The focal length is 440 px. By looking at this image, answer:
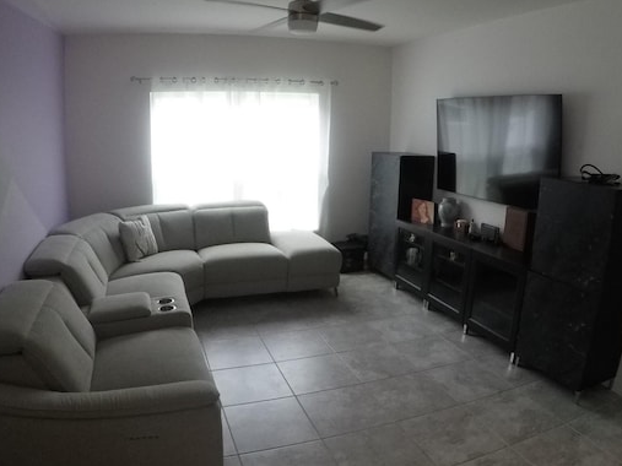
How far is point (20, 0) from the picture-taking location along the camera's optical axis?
270 centimetres

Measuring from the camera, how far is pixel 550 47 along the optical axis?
321 centimetres

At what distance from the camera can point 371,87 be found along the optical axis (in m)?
5.10

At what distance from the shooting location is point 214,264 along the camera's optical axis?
3.93 m

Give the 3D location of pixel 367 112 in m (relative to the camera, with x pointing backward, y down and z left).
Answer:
(-5.14, -1.39, -0.65)

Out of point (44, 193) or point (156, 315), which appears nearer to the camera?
point (156, 315)

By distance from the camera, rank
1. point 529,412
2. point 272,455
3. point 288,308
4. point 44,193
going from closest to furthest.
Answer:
point 272,455 → point 529,412 → point 44,193 → point 288,308

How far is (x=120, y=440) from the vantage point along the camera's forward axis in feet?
5.95

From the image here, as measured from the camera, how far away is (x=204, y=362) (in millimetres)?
2319

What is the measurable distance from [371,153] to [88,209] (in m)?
3.12

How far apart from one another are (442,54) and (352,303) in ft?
8.31

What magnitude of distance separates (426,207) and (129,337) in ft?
9.46

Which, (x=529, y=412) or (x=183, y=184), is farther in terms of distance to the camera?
(x=183, y=184)

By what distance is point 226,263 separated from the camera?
3.96 metres

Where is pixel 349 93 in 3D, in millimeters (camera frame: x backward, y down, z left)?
(-5012, -1567, -425)

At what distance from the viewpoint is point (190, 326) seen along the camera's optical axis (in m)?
2.74

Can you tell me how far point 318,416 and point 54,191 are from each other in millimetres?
2836

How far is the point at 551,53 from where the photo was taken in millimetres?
3203

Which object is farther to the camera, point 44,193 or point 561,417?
point 44,193

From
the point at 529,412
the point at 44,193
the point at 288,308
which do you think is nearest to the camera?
the point at 529,412

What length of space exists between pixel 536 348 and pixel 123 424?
2567 mm

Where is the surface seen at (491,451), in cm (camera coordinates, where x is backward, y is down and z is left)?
(-236, 115, -94)

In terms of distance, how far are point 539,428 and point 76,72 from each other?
15.3 feet
